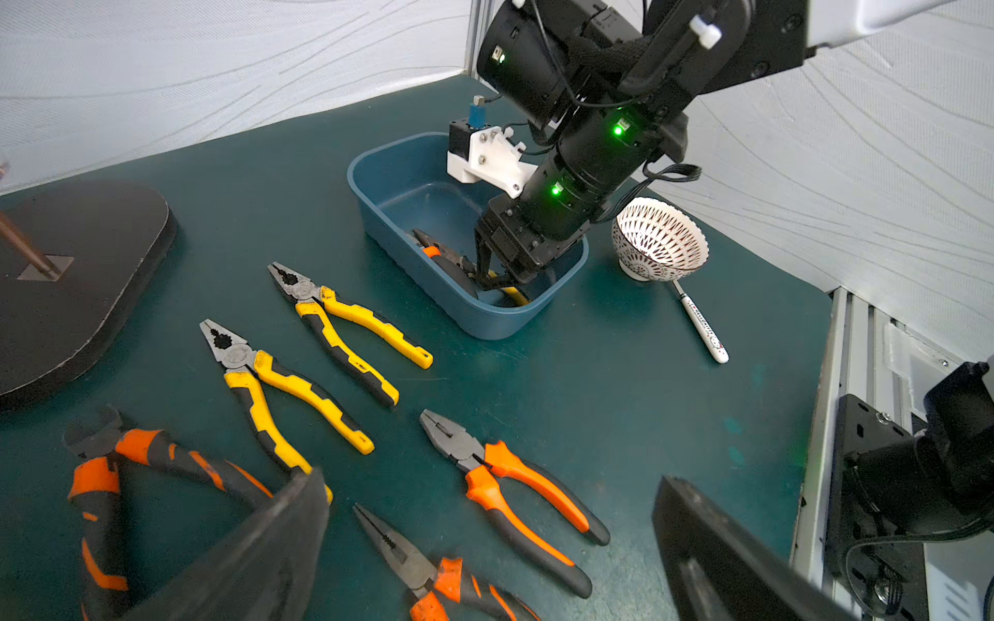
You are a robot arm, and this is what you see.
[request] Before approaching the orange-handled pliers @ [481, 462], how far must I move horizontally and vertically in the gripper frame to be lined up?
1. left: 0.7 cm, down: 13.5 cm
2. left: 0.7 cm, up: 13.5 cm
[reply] 1. left: 0.7 cm, down: 13.5 cm
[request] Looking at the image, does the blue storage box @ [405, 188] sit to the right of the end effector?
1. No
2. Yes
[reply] 1. No
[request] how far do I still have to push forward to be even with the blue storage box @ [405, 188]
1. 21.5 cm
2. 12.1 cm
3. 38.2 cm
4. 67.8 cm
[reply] 3. 38.2 cm
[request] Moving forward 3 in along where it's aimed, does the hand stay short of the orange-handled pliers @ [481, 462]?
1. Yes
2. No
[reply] 1. Yes
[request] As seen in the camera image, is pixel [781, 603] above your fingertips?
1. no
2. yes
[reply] 1. no
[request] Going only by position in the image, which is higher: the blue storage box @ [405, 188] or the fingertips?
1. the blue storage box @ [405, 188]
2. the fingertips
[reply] 1. the blue storage box @ [405, 188]
